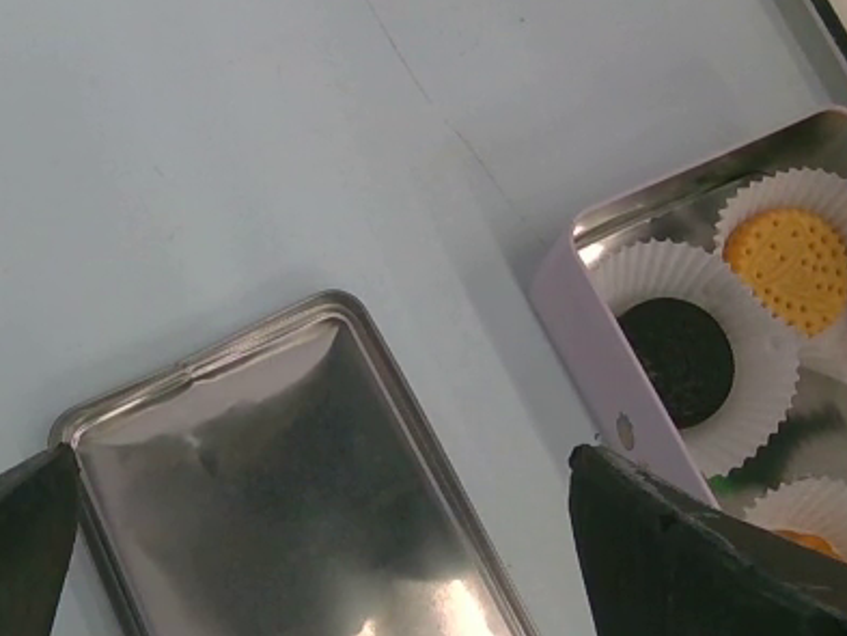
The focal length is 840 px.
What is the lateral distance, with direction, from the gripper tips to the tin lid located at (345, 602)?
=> Looks like 0.007 m right.
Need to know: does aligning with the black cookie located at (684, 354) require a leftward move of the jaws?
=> no
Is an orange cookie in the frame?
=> yes
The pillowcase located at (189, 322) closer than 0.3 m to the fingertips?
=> I don't see the pillowcase anywhere in the frame.
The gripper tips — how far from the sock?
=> I can't see the sock here.
